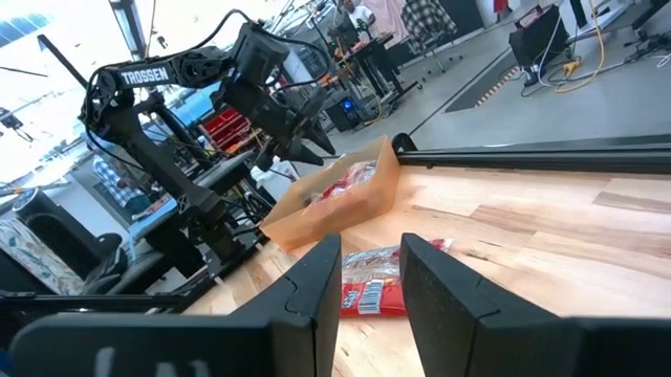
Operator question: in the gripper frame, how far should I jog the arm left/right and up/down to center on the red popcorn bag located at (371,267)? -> 2.9 cm right; 18.0 cm down.
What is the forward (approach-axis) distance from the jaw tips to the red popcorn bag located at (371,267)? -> 26.3 cm forward.
